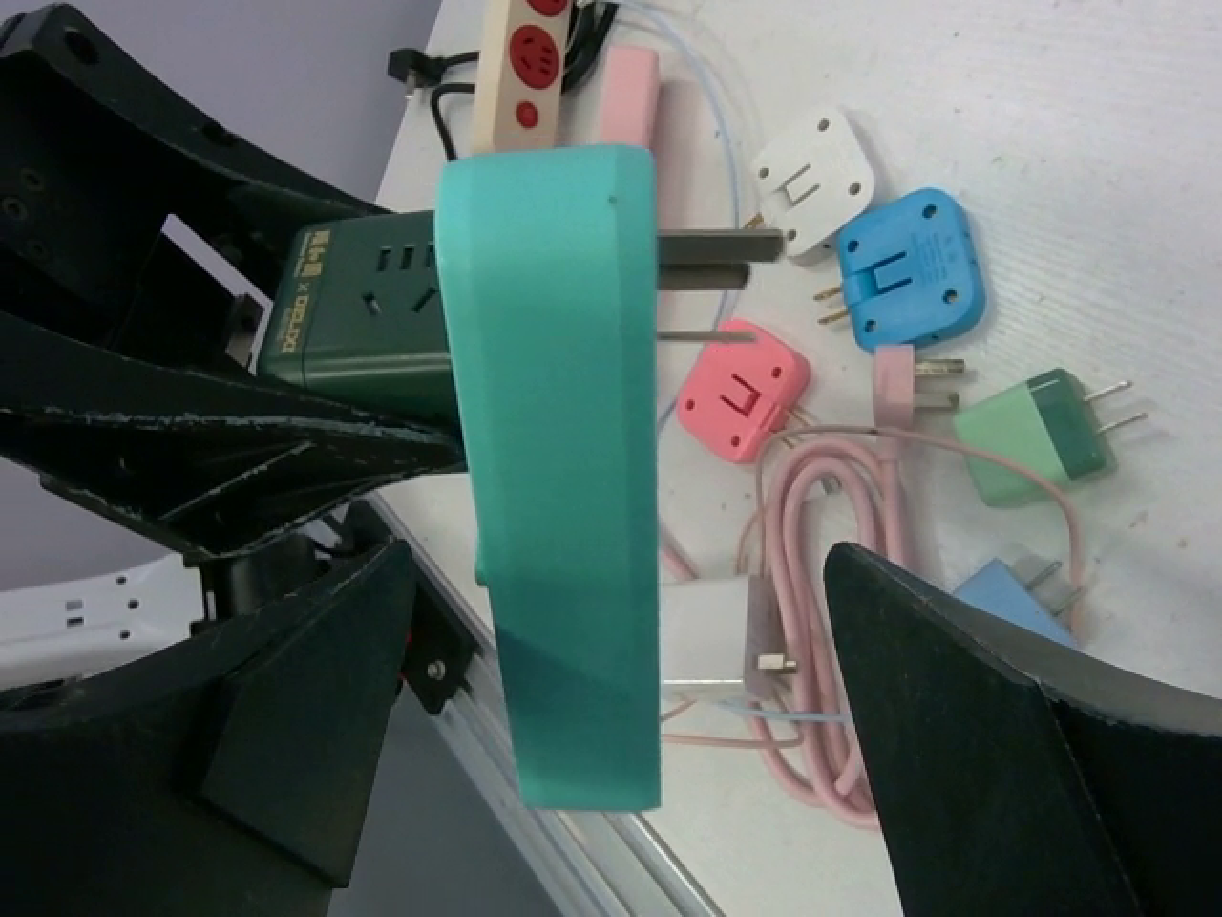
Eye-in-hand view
Do you think the white charger at [812, 172] or the green plug at [1037, 425] is closer to the camera? Answer: green plug
What's the grasp width for the white charger at [812, 172] in millimetres? Answer: 54
Tell me the distance between the white charger at [812, 172] and the green plug at [1037, 425]. I need it in millimetres. Answer: 164
